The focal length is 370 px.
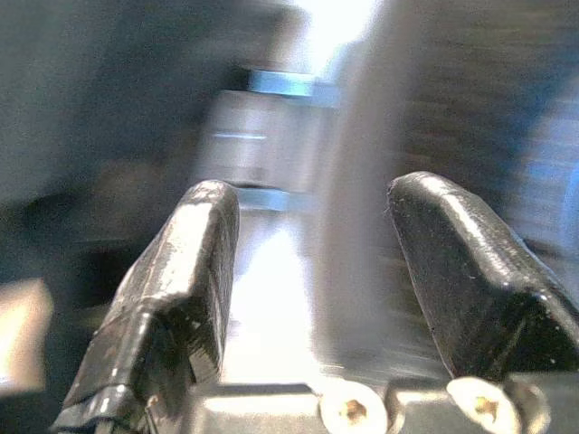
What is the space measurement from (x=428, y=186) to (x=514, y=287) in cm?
3.1

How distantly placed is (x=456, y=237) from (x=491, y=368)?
0.077ft

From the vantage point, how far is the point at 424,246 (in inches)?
3.18

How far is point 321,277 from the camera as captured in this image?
25.5cm

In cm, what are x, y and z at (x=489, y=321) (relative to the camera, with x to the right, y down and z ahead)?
(3.3, 1.8, 6.1)

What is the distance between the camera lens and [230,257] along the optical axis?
80 millimetres

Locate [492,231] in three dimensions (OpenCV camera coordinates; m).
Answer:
(0.036, 0.003, 0.065)

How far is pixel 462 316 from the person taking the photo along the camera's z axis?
0.220ft

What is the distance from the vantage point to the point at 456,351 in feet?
0.232

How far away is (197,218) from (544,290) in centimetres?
6.0

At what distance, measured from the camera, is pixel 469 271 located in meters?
0.064

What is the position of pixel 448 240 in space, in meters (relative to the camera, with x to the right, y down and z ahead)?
(0.031, 0.005, 0.071)

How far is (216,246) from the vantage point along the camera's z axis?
0.067m

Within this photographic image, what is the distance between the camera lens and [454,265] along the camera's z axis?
0.068 m

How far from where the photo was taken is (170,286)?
0.190 ft
